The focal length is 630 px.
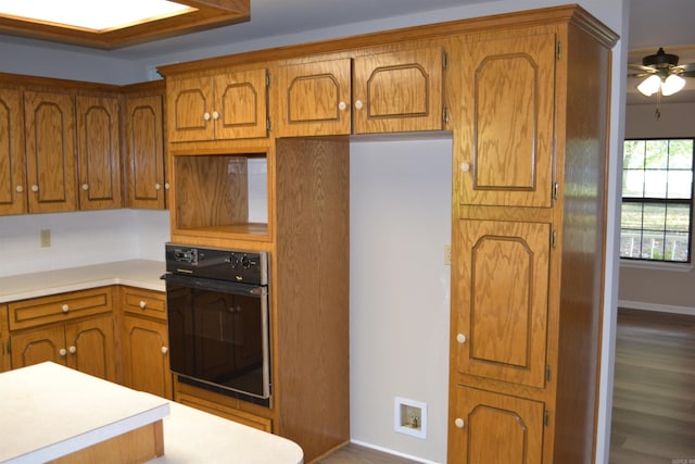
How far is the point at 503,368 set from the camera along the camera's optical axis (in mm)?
2518

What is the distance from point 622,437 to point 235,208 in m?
2.70

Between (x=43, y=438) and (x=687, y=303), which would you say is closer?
(x=43, y=438)

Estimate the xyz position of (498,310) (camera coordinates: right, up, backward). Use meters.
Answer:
(0.60, -0.31, -2.50)

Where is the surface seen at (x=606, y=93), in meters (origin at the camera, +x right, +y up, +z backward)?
(1.13, 0.60, -2.74)

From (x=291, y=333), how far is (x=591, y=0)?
2.08m

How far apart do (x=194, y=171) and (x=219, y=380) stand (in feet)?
3.80

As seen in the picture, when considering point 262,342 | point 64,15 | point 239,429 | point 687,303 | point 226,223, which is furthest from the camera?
point 687,303

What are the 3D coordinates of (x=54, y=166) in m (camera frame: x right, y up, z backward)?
(-1.81, 0.40, -3.87)

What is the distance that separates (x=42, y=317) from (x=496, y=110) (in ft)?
8.95

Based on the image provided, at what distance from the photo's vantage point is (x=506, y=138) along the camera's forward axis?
241cm

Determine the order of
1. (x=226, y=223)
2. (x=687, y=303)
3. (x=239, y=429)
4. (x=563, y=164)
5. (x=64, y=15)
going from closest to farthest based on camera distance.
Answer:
(x=64, y=15), (x=239, y=429), (x=563, y=164), (x=226, y=223), (x=687, y=303)

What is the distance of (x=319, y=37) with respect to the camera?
11.9ft

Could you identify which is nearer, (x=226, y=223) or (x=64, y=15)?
(x=64, y=15)

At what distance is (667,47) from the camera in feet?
14.2

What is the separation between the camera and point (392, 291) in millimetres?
3432

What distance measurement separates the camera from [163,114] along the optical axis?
13.0 ft

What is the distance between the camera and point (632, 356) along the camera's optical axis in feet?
17.7

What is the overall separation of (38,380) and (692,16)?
3.53m

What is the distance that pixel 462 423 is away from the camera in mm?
2645

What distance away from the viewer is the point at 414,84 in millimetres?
2613

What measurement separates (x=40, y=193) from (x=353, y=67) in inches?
86.8
